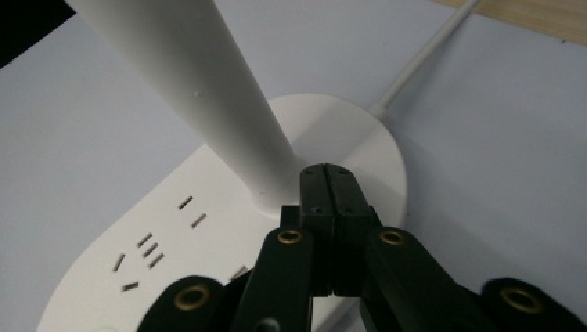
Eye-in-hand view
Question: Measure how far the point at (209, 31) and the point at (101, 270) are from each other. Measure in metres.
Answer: approximately 0.125 m

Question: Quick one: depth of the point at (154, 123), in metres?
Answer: approximately 0.217 m

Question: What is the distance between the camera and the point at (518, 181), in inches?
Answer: approximately 5.2 in

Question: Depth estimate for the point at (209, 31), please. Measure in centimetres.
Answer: approximately 6.1 cm

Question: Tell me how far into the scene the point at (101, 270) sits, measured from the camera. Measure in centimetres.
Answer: approximately 13.4 cm

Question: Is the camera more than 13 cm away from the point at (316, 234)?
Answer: nope

